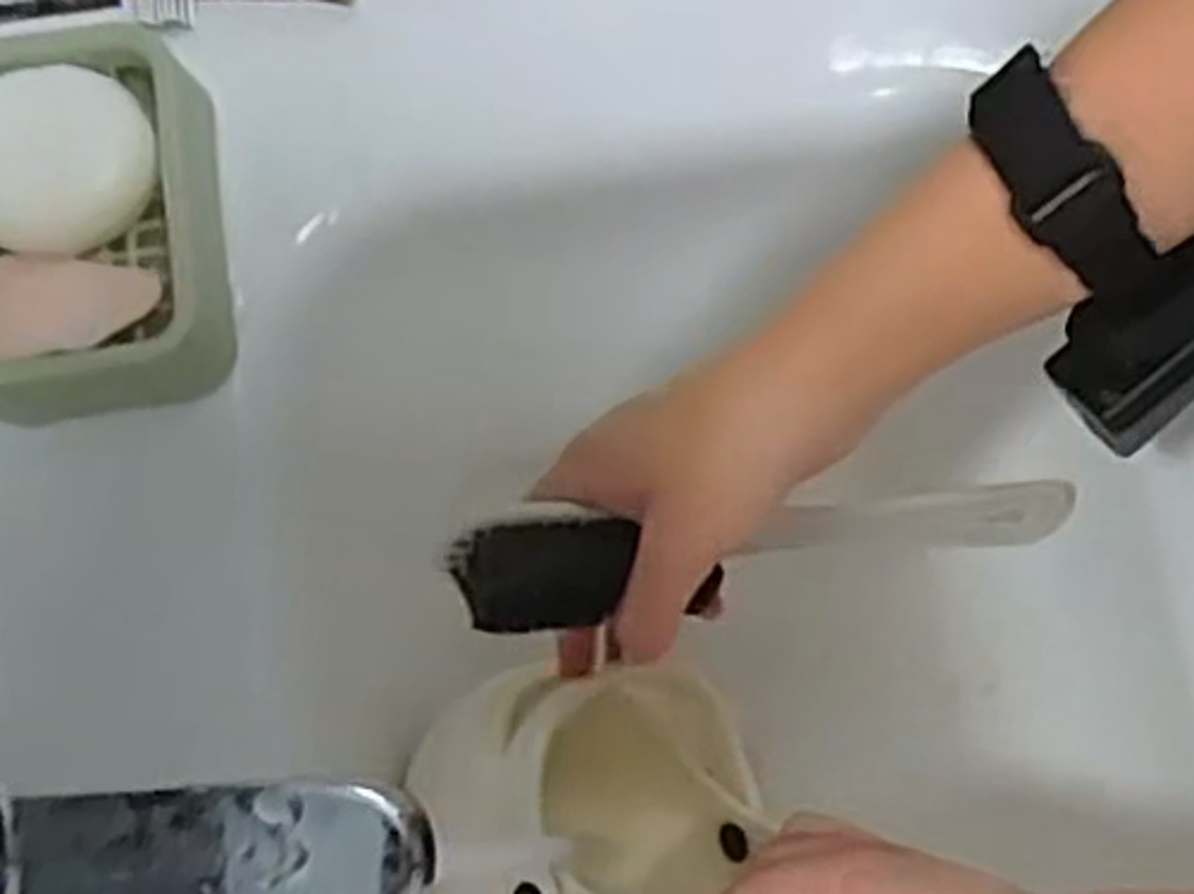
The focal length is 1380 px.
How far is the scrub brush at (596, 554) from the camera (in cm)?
45.1
